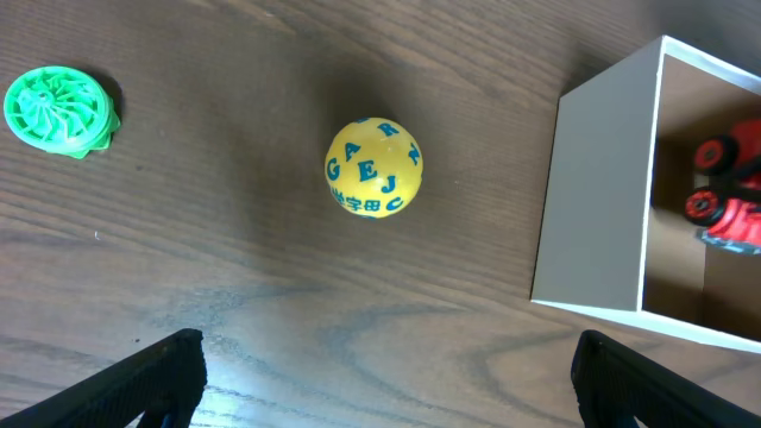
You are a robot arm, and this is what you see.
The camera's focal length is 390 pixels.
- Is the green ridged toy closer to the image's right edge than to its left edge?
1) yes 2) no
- 2
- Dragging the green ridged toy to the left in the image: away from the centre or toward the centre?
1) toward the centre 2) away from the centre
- 2
